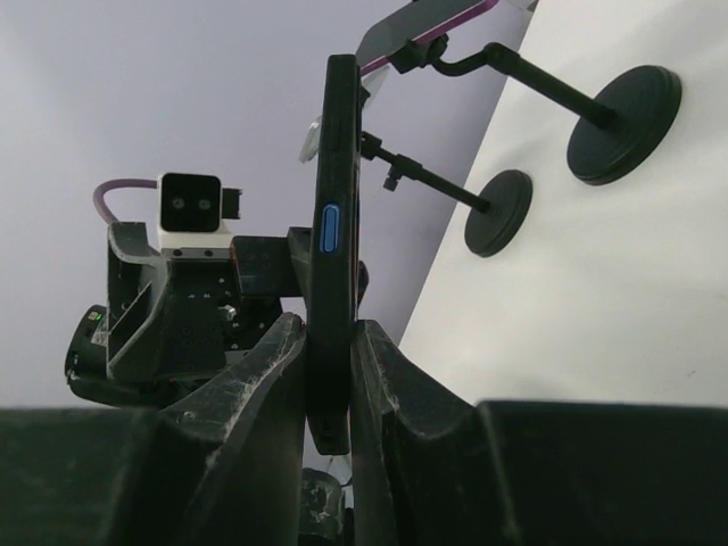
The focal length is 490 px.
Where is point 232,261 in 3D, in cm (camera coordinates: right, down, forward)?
(-8.6, -0.8, 31.8)

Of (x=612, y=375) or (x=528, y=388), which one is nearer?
(x=612, y=375)

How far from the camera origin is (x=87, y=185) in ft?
2.200

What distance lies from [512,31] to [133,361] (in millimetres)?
833

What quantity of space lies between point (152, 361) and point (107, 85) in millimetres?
588

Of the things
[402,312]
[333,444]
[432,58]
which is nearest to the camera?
[333,444]

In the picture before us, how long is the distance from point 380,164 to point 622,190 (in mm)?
416

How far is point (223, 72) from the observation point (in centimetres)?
71.3

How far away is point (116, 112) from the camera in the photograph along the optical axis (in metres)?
0.676

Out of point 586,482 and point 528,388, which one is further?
point 528,388

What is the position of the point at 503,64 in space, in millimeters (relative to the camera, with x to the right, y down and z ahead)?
(118, -178, 423)

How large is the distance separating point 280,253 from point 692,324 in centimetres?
27.0

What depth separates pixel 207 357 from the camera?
26.7cm

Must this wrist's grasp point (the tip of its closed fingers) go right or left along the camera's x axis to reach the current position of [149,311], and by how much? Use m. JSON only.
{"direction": "left", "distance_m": 0.100}

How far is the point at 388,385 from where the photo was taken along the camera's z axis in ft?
0.305

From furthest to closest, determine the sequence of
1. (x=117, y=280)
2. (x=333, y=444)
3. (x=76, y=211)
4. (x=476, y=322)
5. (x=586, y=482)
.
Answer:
(x=76, y=211) > (x=476, y=322) > (x=117, y=280) > (x=333, y=444) > (x=586, y=482)

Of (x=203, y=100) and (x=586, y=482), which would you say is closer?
(x=586, y=482)

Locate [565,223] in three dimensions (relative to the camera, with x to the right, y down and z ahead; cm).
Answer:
(19.6, -4.8, 48.8)

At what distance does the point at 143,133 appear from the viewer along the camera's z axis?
68.8cm

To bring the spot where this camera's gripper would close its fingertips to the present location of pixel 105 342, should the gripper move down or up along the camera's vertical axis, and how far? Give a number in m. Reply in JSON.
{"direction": "down", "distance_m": 0.031}

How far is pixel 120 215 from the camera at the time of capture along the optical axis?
685mm

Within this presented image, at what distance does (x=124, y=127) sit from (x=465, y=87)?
0.538 meters

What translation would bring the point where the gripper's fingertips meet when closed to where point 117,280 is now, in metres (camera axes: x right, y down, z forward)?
(-0.129, -0.013, 0.122)

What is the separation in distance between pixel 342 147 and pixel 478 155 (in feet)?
2.096

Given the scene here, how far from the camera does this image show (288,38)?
735 millimetres

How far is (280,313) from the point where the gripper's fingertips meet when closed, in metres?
0.176

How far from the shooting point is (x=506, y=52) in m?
0.418
